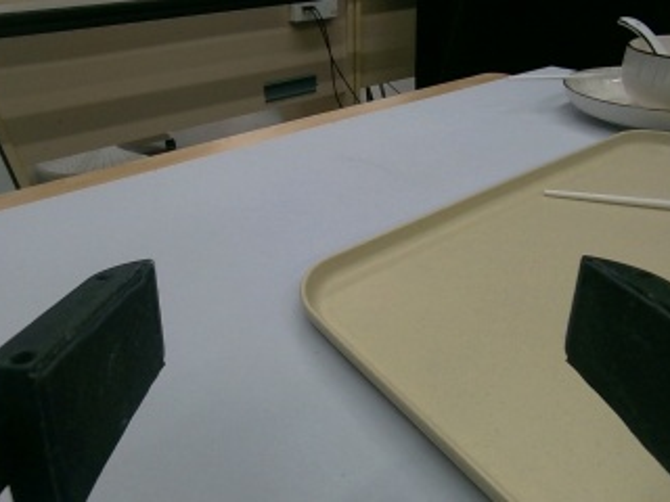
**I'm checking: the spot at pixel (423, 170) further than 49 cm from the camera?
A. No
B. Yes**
A.

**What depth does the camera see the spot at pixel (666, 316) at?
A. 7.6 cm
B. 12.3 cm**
A.

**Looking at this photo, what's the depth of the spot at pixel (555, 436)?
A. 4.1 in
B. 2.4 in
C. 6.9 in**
C.

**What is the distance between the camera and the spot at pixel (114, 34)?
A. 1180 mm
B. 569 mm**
A.

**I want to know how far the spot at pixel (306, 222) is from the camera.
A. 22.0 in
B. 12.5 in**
B.

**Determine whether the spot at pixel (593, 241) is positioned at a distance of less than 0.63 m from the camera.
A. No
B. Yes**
B.

